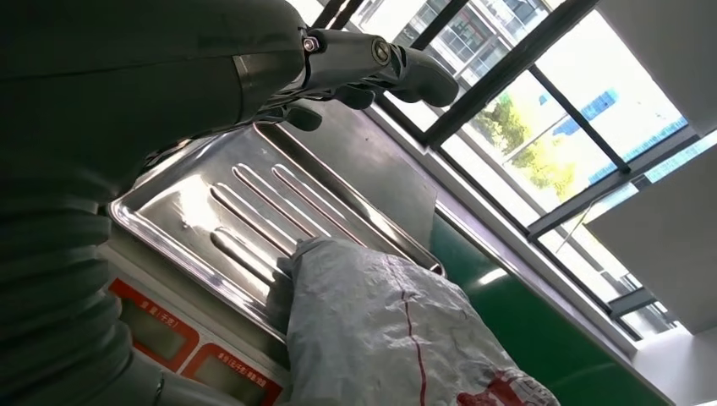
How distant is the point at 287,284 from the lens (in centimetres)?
30.3

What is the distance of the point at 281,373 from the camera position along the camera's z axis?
255 mm
